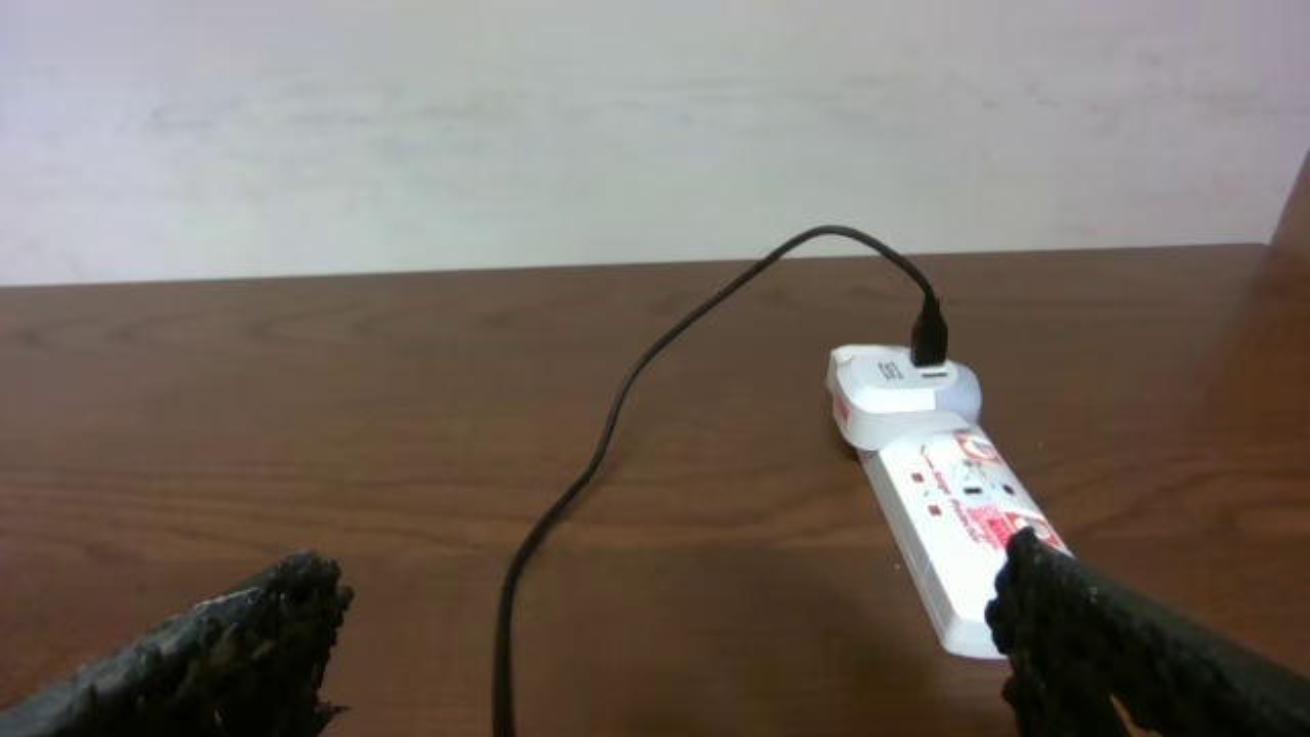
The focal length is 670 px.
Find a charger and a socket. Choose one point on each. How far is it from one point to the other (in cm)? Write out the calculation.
Charger: pixel (613, 410), depth ≈ 40.3 cm
Socket: pixel (952, 502), depth ≈ 30.1 cm
Difference in the image plane ≈ 16.4 cm
Depth difference = 40.3 - 30.1 = 10.2 cm
Distance = √(difference in the image plane² + depth difference²) = √(16.4² + 10.2²) = 19.3 cm
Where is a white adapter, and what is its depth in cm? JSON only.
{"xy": [899, 385], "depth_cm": 32.9}
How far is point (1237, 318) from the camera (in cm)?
47.7
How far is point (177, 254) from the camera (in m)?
0.61
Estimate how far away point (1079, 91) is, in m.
0.54
